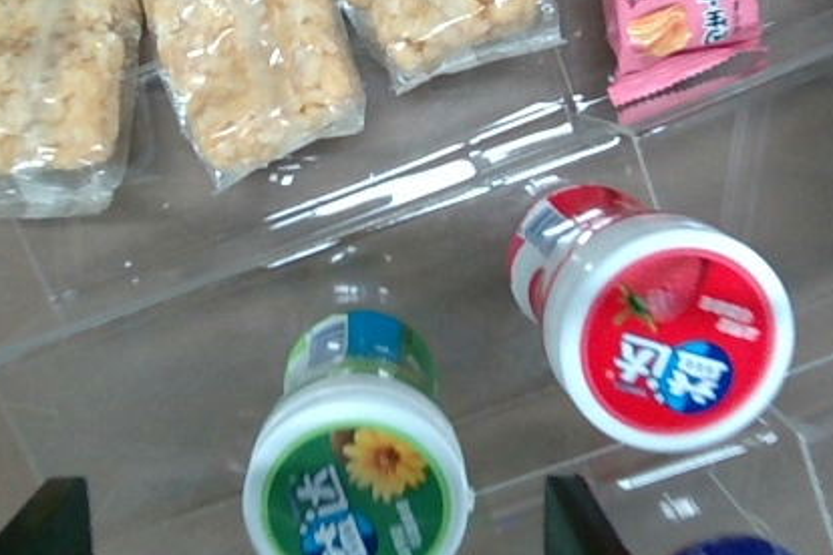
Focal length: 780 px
Looking at this frame, should the TCP go left to align with the red-capped bottle seen at x=662, y=330? (yes/no)

No.

Along the direction of approach, how far does the green gum seen at x=355, y=495 lie ahead of the tips? Give it in metres.

Roughly 0.028 m.

how far is the green gum seen at x=355, y=495 off the gripper line vertically in the hand cam
Give it in metres.

0.017 m down.

how far sideways is the green gum seen at x=355, y=495 from the tool tip
Give it in metres.

0.005 m right.

